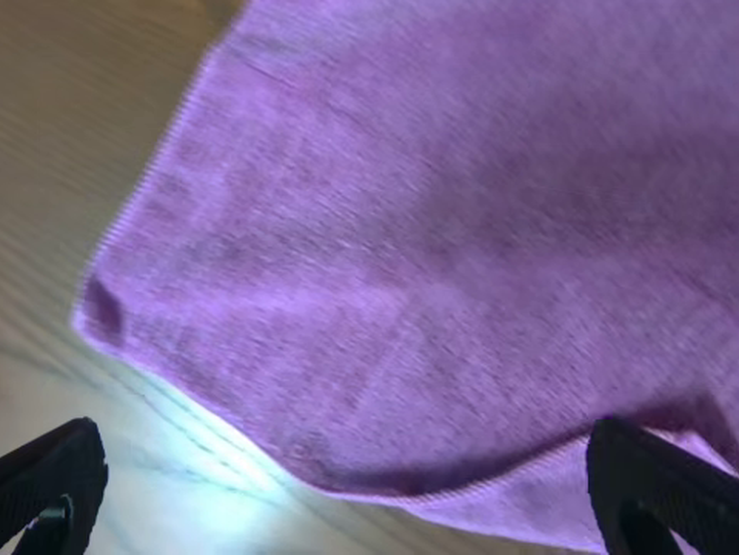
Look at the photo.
What's the z-distance of point (433, 369) from the camera? Tell me briefly.
Relative to the camera, point (433, 369) sits at a depth of 20.9 cm.
How far off is the purple cloth near (465, 232) from point (313, 278)? Tell me briefly.
From point (313, 278) to the purple cloth near (465, 232) it is 6.6 cm.
Less than 30 cm between the lens and the purple cloth near (465, 232)?
yep
Can you measure point (46, 137) to point (433, 369)? Tell me briefly.
Point (46, 137) and point (433, 369) sit about 20.8 cm from each other.
How far does point (662, 409) lie from the point of view of this shot? Tell me briefly.
Along the camera's viewing axis, point (662, 409) is 19.8 cm out.
Straight-line distance, point (314, 250) to point (188, 255)? Tell me briefly.
The actual distance between point (314, 250) and point (188, 255) is close to 5.9 cm.
